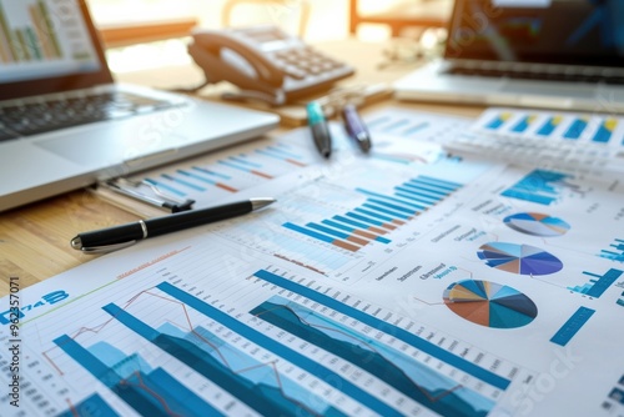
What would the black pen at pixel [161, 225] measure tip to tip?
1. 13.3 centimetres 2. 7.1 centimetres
1
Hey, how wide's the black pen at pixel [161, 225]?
1.0 centimetres.
